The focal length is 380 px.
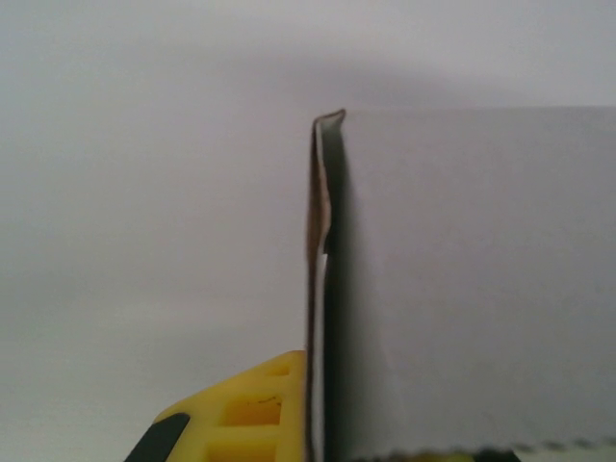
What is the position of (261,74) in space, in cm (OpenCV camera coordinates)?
(-3.0, -10.8, 25.9)

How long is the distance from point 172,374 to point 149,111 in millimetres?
153

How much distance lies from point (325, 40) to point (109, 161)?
0.18 meters

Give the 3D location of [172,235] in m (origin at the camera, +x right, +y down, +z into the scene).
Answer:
(-0.073, 0.002, 0.210)

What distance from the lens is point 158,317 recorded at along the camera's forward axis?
0.639 ft

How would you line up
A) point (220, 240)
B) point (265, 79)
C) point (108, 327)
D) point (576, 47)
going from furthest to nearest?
point (576, 47)
point (265, 79)
point (220, 240)
point (108, 327)

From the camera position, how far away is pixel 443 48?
31.7 centimetres

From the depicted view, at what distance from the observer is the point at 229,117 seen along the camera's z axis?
9.52 inches

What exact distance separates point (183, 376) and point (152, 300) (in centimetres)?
4.2

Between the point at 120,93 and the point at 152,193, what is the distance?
69 millimetres

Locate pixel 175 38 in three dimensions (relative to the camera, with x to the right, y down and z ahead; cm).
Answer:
(-8.6, -12.9, 25.0)

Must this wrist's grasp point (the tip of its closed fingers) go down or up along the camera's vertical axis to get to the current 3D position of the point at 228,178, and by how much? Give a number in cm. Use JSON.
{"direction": "up", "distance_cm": 6.6}

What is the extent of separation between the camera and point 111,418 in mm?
176

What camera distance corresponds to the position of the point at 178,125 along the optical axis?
0.23 meters

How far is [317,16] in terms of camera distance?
0.29 metres

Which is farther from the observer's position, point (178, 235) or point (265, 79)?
point (265, 79)

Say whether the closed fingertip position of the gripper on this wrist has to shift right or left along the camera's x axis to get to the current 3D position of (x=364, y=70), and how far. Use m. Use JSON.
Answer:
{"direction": "right", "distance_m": 0.043}

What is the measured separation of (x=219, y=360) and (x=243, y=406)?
0.13 metres

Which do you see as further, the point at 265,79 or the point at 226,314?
the point at 265,79

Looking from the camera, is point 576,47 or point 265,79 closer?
point 265,79

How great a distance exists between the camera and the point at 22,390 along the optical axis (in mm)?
170

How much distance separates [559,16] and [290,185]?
35.5 centimetres

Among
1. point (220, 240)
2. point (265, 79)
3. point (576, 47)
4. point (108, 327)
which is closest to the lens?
point (108, 327)

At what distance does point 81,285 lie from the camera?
0.622ft

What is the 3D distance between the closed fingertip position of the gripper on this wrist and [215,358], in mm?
118

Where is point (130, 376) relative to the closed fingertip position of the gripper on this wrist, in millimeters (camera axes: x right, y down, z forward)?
(-87, 37, 90)

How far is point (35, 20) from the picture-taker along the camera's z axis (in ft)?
0.75
